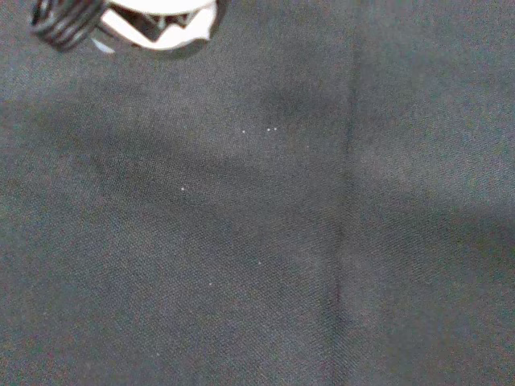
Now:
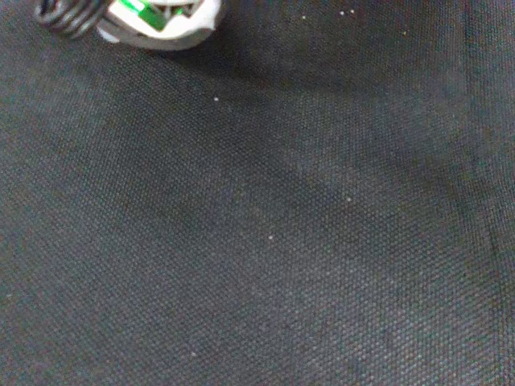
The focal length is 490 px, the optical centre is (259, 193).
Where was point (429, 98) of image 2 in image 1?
[318, 192]
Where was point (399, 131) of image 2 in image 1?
[297, 214]
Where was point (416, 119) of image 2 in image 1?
[308, 206]
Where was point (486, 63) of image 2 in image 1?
[358, 169]
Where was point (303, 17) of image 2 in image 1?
[243, 130]
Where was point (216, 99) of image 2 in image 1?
[181, 186]
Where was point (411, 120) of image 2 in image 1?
[305, 206]
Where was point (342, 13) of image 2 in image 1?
[268, 128]
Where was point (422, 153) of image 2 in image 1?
[309, 230]
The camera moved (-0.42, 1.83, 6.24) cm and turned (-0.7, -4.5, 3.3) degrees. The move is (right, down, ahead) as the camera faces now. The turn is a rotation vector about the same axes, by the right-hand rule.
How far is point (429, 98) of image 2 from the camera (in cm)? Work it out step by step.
In image 1: (318, 192)
Lens distortion: small
Without the rotation = (318, 192) rotated by (0.7, 4.5, -3.3) degrees = (357, 181)
Shift in y = 181 − 98 = 83 px
Pixels from centre = 181 − 193 = -12 px
Depth = (focal length × move down − pixels from centre × move ahead) ÷ shift = (490 × 1.83 − (-12) × 6.24) ÷ 83 = (896.7 − (-74.88)) ÷ 83 = 971.58 ÷ 83 = 11.7 cm
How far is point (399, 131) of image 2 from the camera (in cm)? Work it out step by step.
In image 1: (297, 214)
Lens distortion: small
Without the rotation = (297, 214) rotated by (0.7, 4.5, -3.3) degrees = (337, 205)
Shift in y = 205 − 131 = 74 px
Pixels from centre = 205 − 193 = 12 px
Depth = (focal length × move down − pixels from centre × move ahead) ÷ shift = (490 × 1.83 − 12 × 6.24) ÷ 74 = (896.7 − 74.88) ÷ 74 = 821.82 ÷ 74 = 11.1 cm
